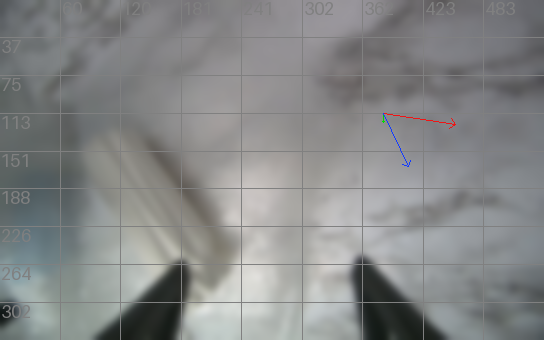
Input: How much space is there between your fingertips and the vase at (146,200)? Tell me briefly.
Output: 154 millimeters.
